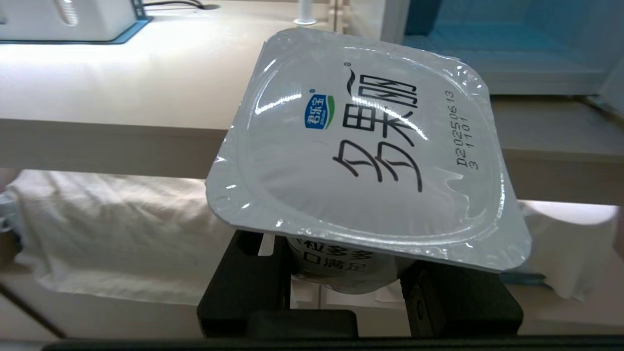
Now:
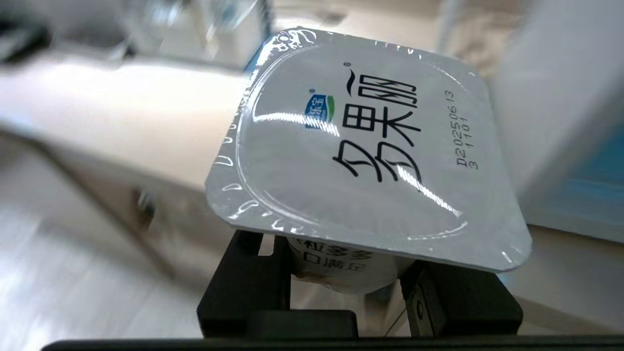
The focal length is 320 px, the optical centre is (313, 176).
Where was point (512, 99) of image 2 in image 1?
[359, 15]
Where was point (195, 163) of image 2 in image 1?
[48, 106]
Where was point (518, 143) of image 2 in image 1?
[367, 32]
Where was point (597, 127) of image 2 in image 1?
out of view
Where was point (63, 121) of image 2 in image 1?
out of view
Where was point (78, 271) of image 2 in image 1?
out of view
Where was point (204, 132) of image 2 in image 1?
[60, 85]
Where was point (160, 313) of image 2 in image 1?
out of view
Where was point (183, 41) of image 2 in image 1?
[31, 16]
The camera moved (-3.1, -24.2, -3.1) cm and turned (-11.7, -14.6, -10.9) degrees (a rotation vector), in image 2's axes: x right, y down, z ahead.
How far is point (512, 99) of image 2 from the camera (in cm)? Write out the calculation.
Same point in image 1: (359, 15)
Lens distortion: small
With the camera's turn undone = (359, 15) rotated by (11.7, 14.6, 10.9) degrees = (507, -75)
Disparity in y = -75 - 99 = -174 px
Pixels from centre = -75 - 176 = -251 px
Depth = (focal length * move down - pixels from centre * move ahead) / disparity = (320 * (-24.2) - (-251) * (-3.1)) / (-174) = (-7744 - 778.1) / (-174) = -8522.1 / (-174) = 49.0 cm
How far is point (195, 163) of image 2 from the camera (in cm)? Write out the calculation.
Same point in image 1: (48, 106)
Lens distortion: small
With the camera's turn undone = (48, 106) rotated by (11.7, 14.6, 10.9) degrees = (171, 11)
Disparity in y = 11 - 163 = -152 px
Pixels from centre = 11 - 176 = -165 px
Depth = (focal length * move down - pixels from centre * move ahead) / disparity = (320 * (-24.2) - (-165) * (-3.1)) / (-152) = (-7744 - 511.5) / (-152) = -8255.5 / (-152) = 54.3 cm
